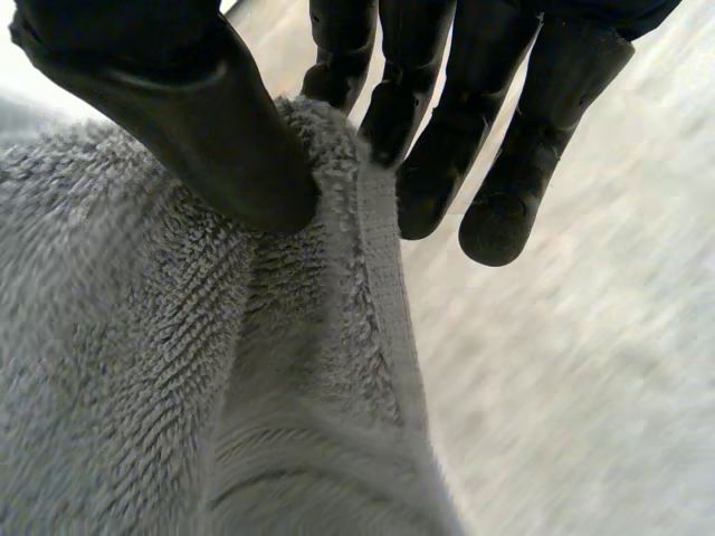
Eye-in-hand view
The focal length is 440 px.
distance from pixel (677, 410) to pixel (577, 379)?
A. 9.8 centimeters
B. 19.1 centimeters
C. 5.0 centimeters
A
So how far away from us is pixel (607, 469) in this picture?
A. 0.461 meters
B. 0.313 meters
A
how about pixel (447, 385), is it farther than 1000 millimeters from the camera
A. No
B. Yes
A
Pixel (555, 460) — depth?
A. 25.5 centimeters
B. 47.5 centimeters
B
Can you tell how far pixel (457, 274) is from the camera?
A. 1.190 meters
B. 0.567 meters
B
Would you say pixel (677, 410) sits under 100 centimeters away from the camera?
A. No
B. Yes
B
